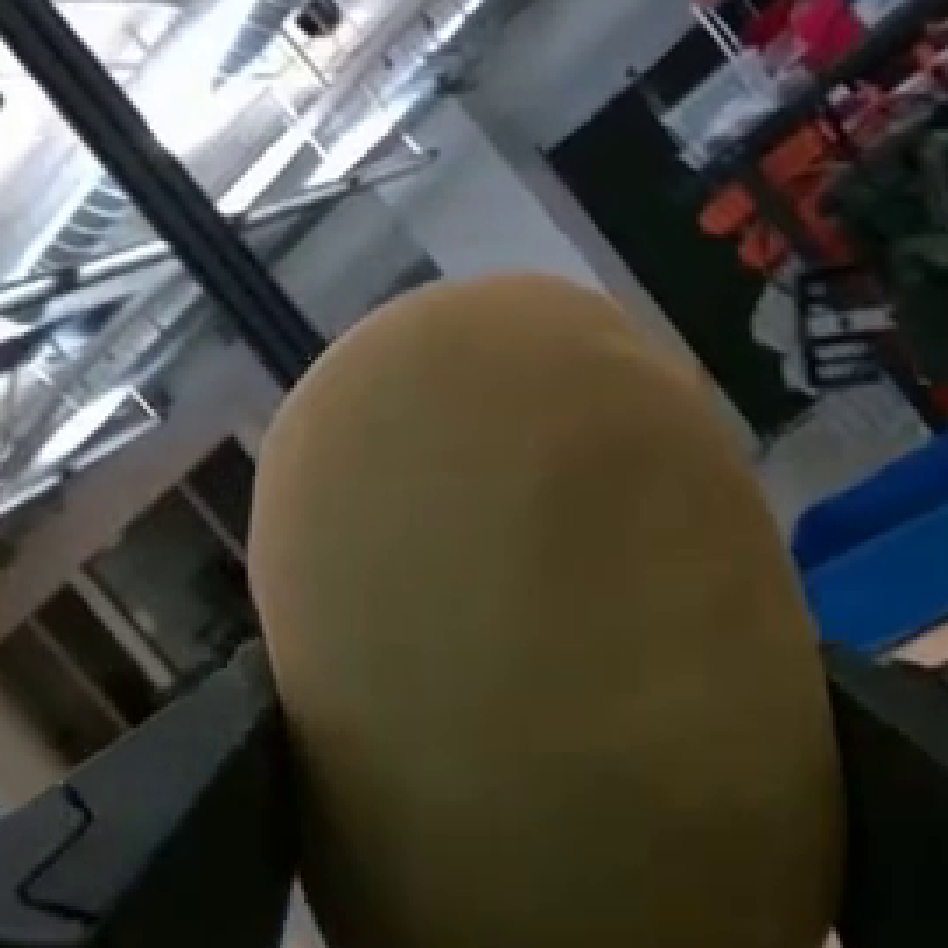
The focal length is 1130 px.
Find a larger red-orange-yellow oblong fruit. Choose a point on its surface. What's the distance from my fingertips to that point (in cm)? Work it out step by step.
Where the fingertips would meet: at (536, 686), depth ≈ 10.9 cm
Larger red-orange-yellow oblong fruit: at (543, 648), depth ≈ 8.8 cm
Ahead = object depth - fingertip depth = 8.8 - 10.9 = -2.1 cm
Right of the fingertips ≈ -0.1 cm
Down from the fingertips ≈ -0.6 cm
Total distance = √(ahead² + right² + down²) = √((-2.1)² + (-0.1)² + (-0.6)²) = 2.2 cm
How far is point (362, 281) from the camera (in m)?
5.36
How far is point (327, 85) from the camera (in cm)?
454.8
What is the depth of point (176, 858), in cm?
6.8
